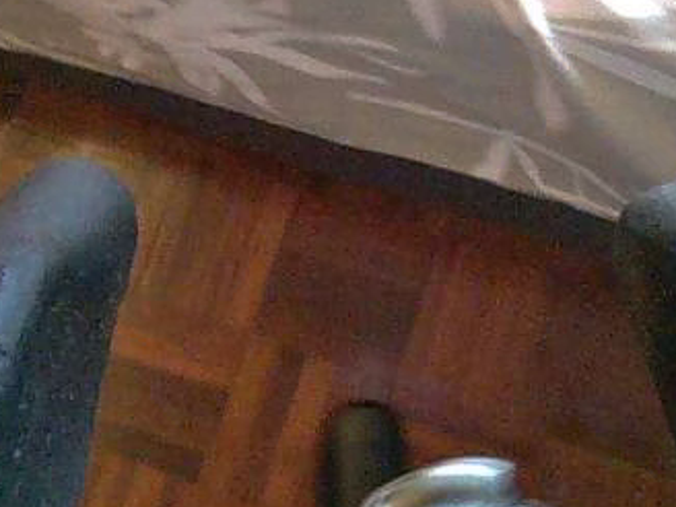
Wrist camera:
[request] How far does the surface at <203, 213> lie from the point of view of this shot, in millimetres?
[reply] 702 millimetres
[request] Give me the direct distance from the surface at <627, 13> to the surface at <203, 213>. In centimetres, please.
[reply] 47 centimetres
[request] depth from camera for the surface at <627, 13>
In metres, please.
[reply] 0.30 metres
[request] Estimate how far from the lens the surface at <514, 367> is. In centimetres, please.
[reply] 69 centimetres
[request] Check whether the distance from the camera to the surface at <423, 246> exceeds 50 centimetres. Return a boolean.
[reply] True
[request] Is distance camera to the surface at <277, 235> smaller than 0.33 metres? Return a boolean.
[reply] False
